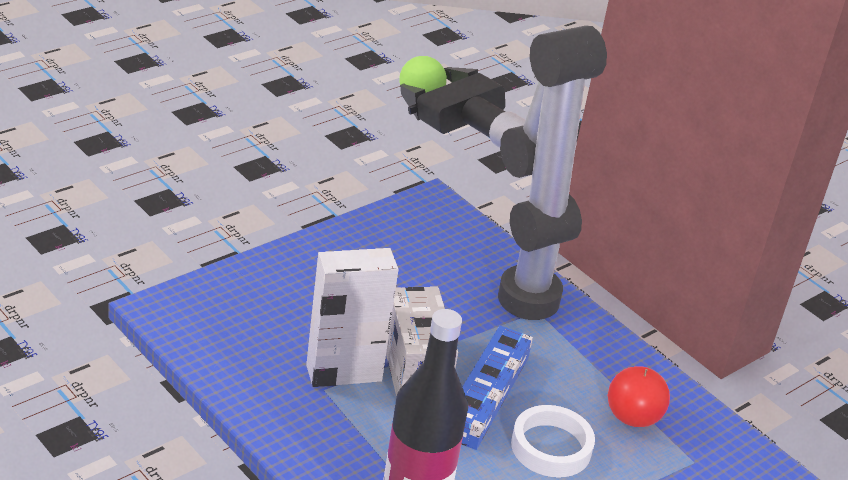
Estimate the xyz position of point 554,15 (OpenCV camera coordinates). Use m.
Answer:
(0.382, -0.658, 4.496)

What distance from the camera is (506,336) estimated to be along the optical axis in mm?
1933

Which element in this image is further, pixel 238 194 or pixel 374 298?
pixel 238 194

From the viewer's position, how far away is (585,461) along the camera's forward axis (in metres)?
1.807

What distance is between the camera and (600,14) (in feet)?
14.755

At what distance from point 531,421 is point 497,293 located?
25.9 cm

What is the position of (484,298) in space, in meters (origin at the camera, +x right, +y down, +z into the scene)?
(0.081, 0.078, 2.050)

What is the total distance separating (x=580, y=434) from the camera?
1846 millimetres

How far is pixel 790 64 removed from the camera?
2880 mm

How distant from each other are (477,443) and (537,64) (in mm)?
459

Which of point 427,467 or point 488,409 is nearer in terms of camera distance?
point 427,467

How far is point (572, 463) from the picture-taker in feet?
5.875

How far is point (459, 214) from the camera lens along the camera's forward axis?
219.5 cm

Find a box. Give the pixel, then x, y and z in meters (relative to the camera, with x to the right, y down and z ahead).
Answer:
[493,381], at (0.084, 0.172, 1.863)

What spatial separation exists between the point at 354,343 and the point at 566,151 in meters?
0.353

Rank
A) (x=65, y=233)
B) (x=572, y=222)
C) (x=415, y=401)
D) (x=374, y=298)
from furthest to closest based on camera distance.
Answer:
(x=65, y=233) → (x=572, y=222) → (x=374, y=298) → (x=415, y=401)

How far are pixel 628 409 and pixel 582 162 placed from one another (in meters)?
1.616

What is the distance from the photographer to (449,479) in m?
1.637
